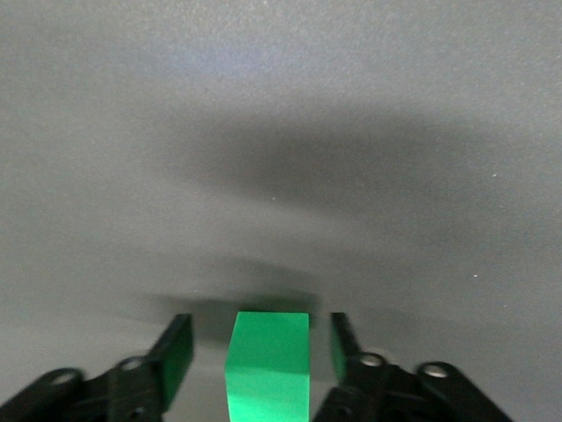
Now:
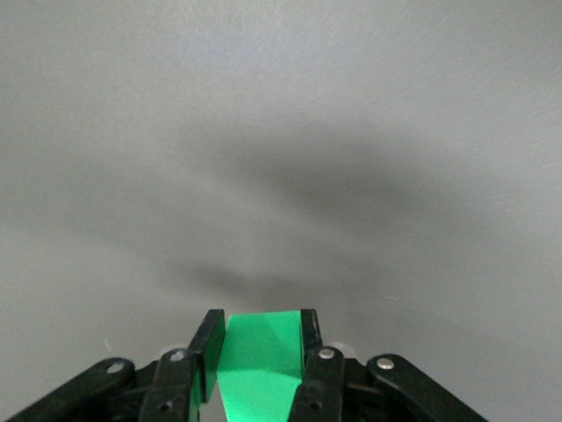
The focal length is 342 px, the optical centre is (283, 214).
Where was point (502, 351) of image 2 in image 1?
out of view
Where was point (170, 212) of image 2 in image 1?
[139, 209]
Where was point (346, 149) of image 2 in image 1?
[374, 57]
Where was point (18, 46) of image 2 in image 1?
out of view
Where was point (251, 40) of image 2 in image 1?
out of view
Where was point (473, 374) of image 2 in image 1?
out of view
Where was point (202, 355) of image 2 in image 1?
on the gripper
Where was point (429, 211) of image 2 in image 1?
[520, 132]
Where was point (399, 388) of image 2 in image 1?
on the gripper
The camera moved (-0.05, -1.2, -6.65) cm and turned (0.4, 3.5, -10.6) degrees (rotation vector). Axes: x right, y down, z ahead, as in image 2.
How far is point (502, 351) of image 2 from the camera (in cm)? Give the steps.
In image 1: out of view, so can't triangulate
Depth by eye ≈ 23.4 cm
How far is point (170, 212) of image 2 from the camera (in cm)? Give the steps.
In image 1: (139, 209)
Lens distortion: small
Without the rotation = (139, 209) rotated by (-0.4, -3.5, 10.6) degrees = (117, 182)
Disparity in x = 117 − 170 = -53 px
Pixels from centre = 117 − 283 = -166 px
Depth = (focal length × move right − pixels from centre × move ahead) / disparity = (342 × (-0.05) − (-166) × (-6.65)) / (-53) = (-17.1 − 1103.9) / (-53) = -1121 / (-53) = 21.2 cm
